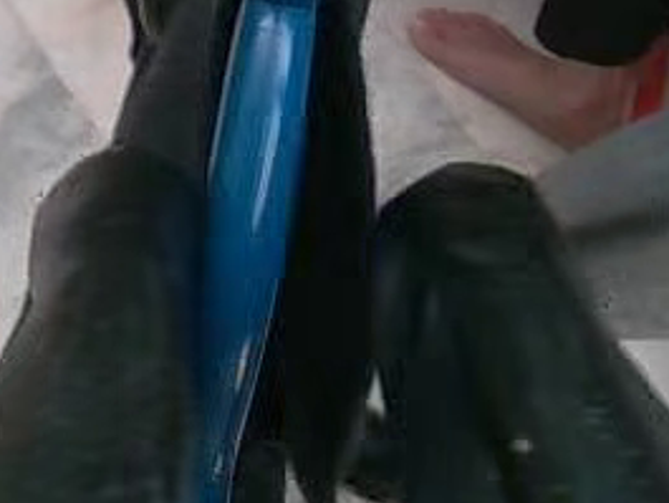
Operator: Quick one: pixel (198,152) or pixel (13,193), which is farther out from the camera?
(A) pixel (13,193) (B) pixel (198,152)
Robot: (A) pixel (13,193)
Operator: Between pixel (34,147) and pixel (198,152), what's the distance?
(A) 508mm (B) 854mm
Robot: (B) 854mm
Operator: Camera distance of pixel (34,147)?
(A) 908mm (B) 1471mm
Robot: (A) 908mm
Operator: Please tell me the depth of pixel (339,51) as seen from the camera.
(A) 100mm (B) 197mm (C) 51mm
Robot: (A) 100mm
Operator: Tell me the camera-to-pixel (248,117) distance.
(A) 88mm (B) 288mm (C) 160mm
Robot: (A) 88mm
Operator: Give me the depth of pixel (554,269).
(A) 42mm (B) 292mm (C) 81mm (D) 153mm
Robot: (C) 81mm
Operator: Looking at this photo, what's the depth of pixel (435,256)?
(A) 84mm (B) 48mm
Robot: (A) 84mm
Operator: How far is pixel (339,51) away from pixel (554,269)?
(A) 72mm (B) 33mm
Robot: (B) 33mm
